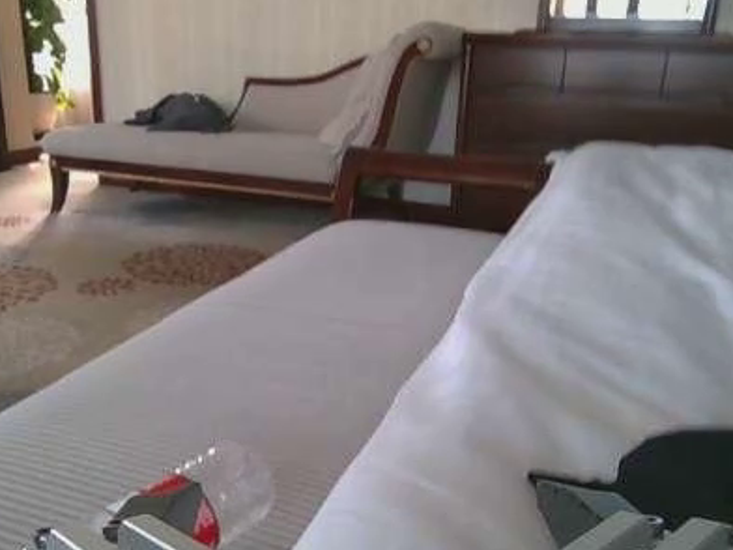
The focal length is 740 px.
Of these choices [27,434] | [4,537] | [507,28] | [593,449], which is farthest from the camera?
[507,28]

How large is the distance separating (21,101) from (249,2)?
6.350 feet

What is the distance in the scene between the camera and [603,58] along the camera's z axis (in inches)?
114.01

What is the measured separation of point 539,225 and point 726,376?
52.8cm

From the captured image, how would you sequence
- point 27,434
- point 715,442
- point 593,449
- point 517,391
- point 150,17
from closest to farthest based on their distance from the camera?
point 715,442 → point 593,449 → point 517,391 → point 27,434 → point 150,17

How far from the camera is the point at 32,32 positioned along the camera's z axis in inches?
193.69

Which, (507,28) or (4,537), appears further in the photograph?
(507,28)

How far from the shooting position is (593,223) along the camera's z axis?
865mm

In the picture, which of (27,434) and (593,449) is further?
(27,434)

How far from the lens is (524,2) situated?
3370 mm

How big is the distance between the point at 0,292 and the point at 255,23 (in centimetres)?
201.7

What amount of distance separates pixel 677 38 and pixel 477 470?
2.879 m

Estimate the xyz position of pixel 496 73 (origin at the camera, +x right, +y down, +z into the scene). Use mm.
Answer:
(514, -794, 3025)

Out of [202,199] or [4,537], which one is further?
[202,199]

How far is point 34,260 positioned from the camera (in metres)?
2.775

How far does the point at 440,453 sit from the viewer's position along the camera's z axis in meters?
0.323

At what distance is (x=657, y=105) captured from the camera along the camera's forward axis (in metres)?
2.870

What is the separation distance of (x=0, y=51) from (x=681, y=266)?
4.803 metres

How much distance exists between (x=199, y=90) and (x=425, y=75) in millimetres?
1471

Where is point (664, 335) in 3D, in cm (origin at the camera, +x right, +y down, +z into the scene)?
(19.5, 4.0, 49.0)

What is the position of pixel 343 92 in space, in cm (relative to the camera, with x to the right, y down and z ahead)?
(-11.5, -86.9, 360.9)

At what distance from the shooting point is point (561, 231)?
86.5 cm

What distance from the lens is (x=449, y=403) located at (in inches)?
15.27
